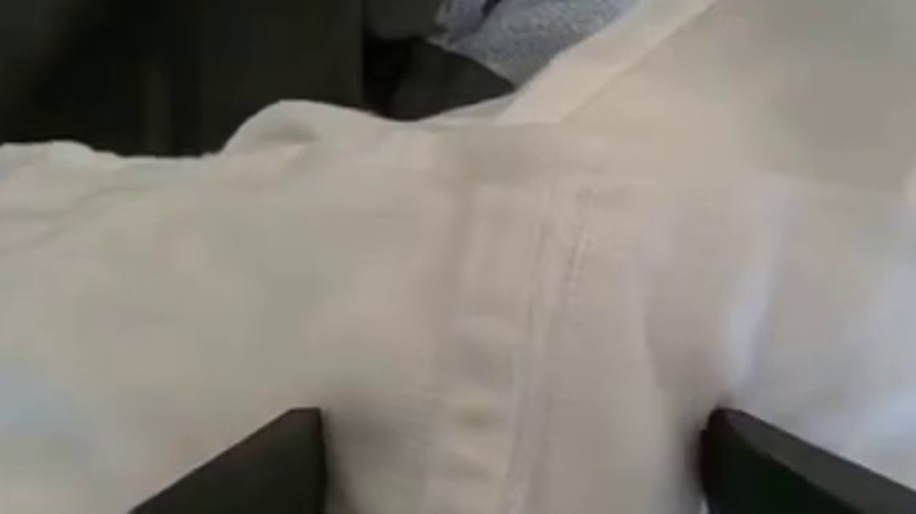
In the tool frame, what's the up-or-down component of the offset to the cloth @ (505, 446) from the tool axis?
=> 6mm up
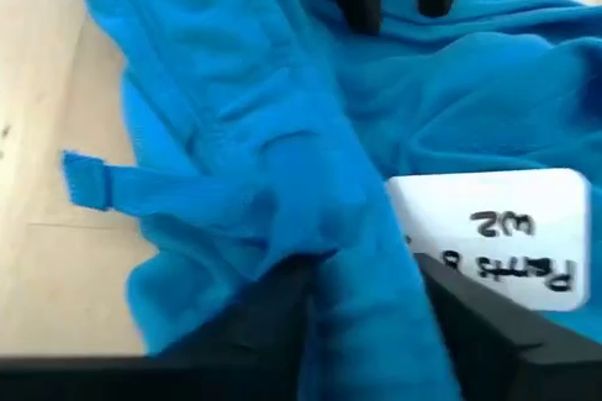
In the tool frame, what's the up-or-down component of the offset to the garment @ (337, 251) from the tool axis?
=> 15mm up
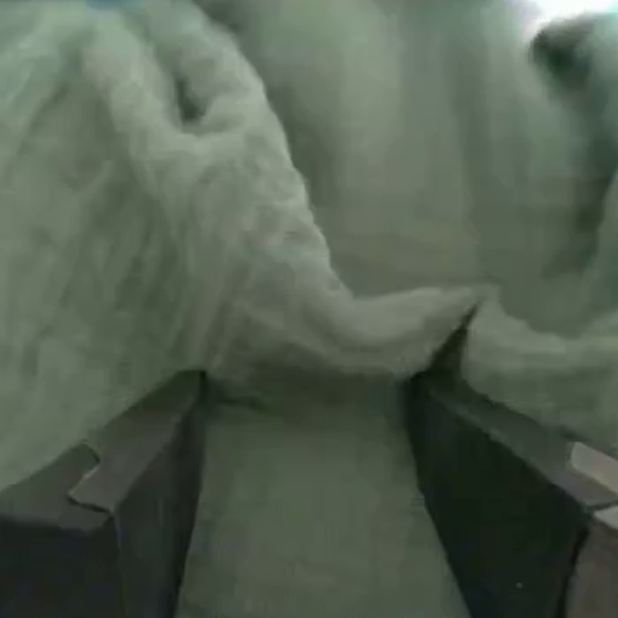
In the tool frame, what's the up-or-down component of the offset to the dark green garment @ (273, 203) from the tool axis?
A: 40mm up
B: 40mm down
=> A
